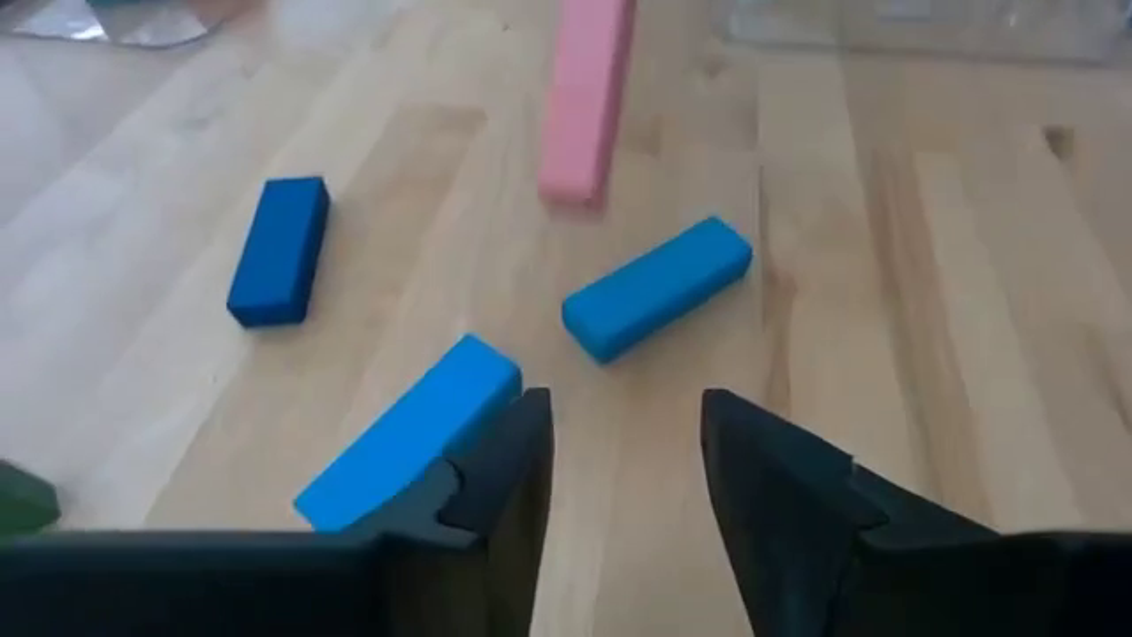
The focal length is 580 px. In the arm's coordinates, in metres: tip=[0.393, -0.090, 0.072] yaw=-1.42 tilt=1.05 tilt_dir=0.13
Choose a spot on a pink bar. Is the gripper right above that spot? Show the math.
Pink bar: pixel (595, 27)
Going straight down, the gripper lands at: (596, 555)
Gap right in the image: about -0.005 m
Gap up in the image: about 0.082 m
Image right, in the arm's axes = (cos(yaw), sin(yaw)) = (cos(-1.42), sin(-1.42)) = (0.150, -0.989)
Image up, in the arm's axes = (-sin(yaw), cos(yaw)) = (0.989, 0.150)
Move = gap right * image right + gap up * image up = -0.005 * (0.150, -0.989) + 0.082 * (0.989, 0.150) = (0.080, 0.017) m
Goal = tip + move = (0.393, -0.090) + (0.080, 0.017) = (0.473, -0.073) m
Distance to move = sqrt(0.080^2 + 0.017^2) = 0.082 m
Lined up (within 0.02 m)? 0.082 >= 0.02, so no
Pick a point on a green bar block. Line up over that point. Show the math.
Green bar block: pixel (29, 503)
Going straight down, the gripper lands at: (596, 555)
Gap right in the image: about -0.166 m
Gap up in the image: about 0.012 m
Image right, in the arm's axes = (cos(yaw), sin(yaw)) = (cos(-1.42), sin(-1.42)) = (0.150, -0.989)
Image up, in the arm's axes = (-sin(yaw), cos(yaw)) = (0.989, 0.150)
Move = gap right * image right + gap up * image up = -0.166 * (0.150, -0.989) + 0.012 * (0.989, 0.150) = (-0.013, 0.166) m
Goal = tip + move = (0.393, -0.090) + (-0.013, 0.166) = (0.380, 0.076) m
Distance to move = sqrt((-0.013)^2 + 0.166^2) = 0.167 m
Lined up before the move (within 0.02 m)? 0.167 >= 0.02, so no
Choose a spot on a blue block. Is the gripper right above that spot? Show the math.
Blue block: pixel (669, 280)
Going straight down, the gripper lands at: (596, 555)
Gap right in the image: about 0.029 m
Gap up in the image: about 0.094 m
Image right, in the arm's axes = (cos(yaw), sin(yaw)) = (cos(-1.42), sin(-1.42)) = (0.150, -0.989)
Image up, in the arm's axes = (-sin(yaw), cos(yaw)) = (0.989, 0.150)
Move = gap right * image right + gap up * image up = 0.029 * (0.150, -0.989) + 0.094 * (0.989, 0.150) = (0.097, -0.015) m
Goal = tip + move = (0.393, -0.090) + (0.097, -0.015) = (0.490, -0.105) m
Distance to move = sqrt(0.097^2 + (-0.015)^2) = 0.098 m
Lined up (within 0.02 m)? 0.098 >= 0.02, so no
